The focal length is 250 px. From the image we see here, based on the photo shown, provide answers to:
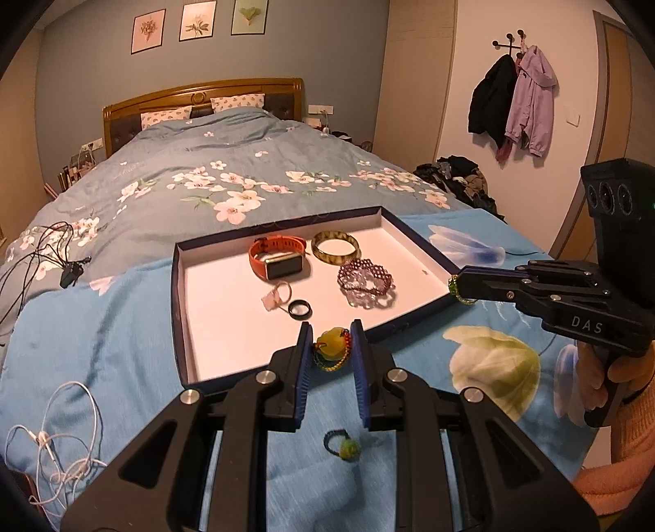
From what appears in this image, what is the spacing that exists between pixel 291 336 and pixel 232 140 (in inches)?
56.94

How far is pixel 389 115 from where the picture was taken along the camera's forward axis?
217.8cm

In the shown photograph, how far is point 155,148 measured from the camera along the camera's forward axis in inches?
41.65

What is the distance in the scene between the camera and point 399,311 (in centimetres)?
25.4

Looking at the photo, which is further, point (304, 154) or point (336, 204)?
point (304, 154)

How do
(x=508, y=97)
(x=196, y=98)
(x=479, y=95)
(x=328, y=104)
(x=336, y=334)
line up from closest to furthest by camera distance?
1. (x=336, y=334)
2. (x=508, y=97)
3. (x=479, y=95)
4. (x=196, y=98)
5. (x=328, y=104)

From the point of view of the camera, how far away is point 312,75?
1851 millimetres

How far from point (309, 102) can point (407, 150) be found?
1.024 meters

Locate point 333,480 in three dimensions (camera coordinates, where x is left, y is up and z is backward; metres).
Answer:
(-0.003, -0.144, -0.122)

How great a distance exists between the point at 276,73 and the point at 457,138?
1625 mm

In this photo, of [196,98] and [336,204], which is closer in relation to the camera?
[336,204]

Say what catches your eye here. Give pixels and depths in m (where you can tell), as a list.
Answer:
- pink ring [276, 295]
- yellow-stone beaded ring [330, 345]
- purple beaded bracelet [364, 282]
- small green-beaded ring [453, 286]
- shallow navy box lid [178, 311]: 0.196 m
- mottled bangle [334, 247]

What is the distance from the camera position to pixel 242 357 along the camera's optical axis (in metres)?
0.194

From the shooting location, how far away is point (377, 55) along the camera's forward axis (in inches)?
74.57

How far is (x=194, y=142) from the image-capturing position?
109.6cm

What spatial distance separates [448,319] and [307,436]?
0.187 m

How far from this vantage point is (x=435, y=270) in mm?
305

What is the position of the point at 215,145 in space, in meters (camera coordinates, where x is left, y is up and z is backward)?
(0.587, 0.609, -1.100)
